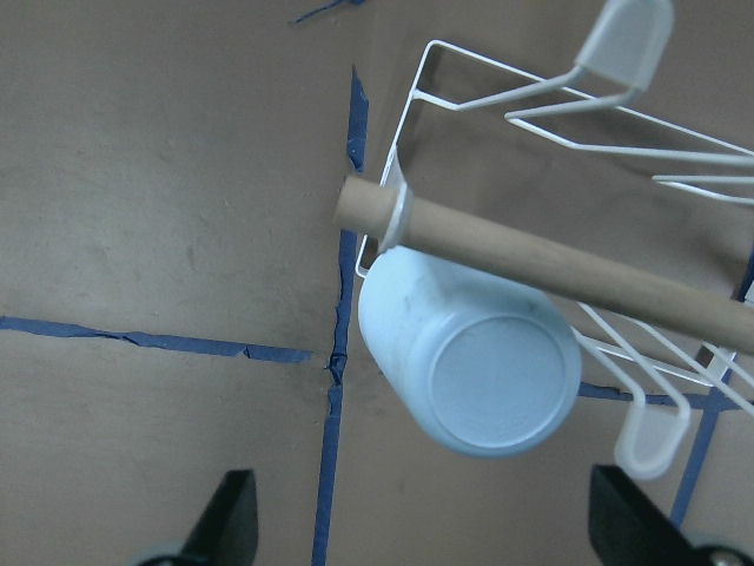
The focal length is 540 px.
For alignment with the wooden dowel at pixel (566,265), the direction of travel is right.
